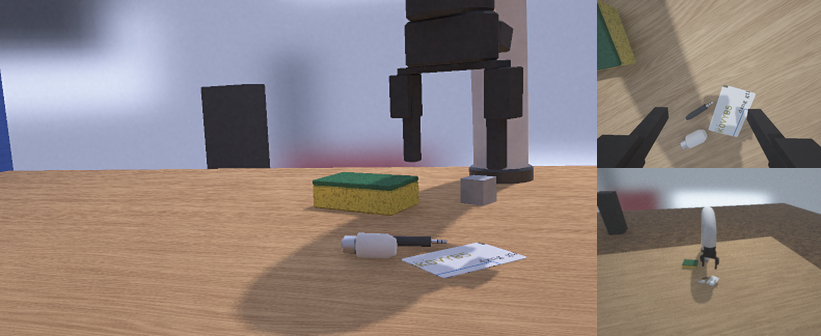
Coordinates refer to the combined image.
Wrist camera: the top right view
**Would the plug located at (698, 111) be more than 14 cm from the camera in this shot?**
yes

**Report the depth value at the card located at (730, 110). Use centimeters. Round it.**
~19 cm

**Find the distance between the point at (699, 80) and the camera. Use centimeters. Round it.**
~18 cm

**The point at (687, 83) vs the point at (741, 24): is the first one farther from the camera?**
yes

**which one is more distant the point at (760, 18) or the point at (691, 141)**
the point at (691, 141)

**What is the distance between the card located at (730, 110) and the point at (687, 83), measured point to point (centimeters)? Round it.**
~8 cm

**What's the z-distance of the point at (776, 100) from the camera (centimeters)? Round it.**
~18 cm

